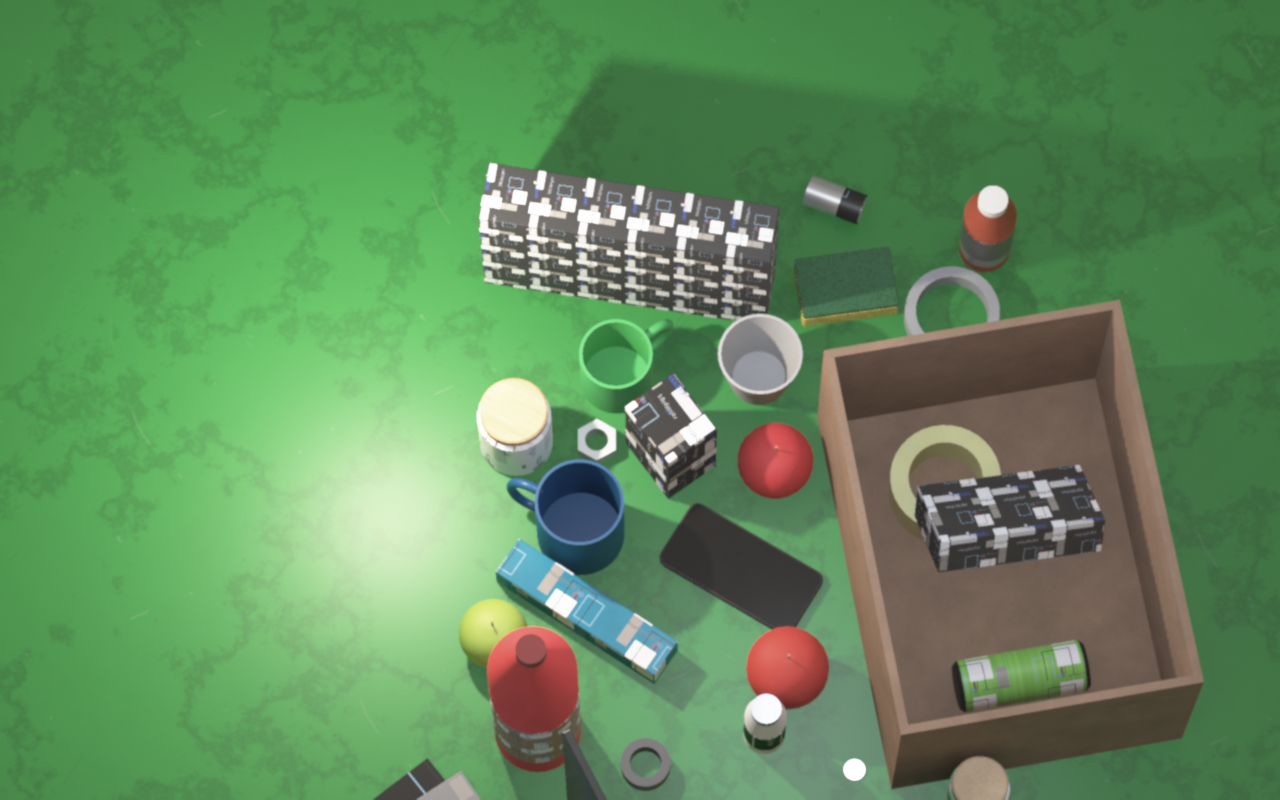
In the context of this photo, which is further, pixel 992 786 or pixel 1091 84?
pixel 1091 84

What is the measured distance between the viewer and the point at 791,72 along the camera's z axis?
214.35 inches

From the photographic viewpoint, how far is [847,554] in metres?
5.243

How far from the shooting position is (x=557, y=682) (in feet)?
16.313

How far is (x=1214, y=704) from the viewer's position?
522.8cm

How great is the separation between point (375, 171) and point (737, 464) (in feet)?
1.661

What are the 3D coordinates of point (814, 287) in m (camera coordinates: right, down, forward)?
(0.181, -0.117, 5.336)

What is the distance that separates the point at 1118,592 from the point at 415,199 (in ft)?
2.764

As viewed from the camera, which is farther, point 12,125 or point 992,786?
point 12,125

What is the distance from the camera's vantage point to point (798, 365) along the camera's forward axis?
526.2 cm

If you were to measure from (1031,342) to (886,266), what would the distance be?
0.228 metres

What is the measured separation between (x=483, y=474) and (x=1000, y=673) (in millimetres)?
574

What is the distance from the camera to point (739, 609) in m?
5.254

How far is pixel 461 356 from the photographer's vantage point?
17.542 ft

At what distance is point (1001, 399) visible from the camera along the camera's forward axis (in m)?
5.327

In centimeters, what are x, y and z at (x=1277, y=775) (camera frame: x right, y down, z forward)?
(64.4, 38.0, 520.5)
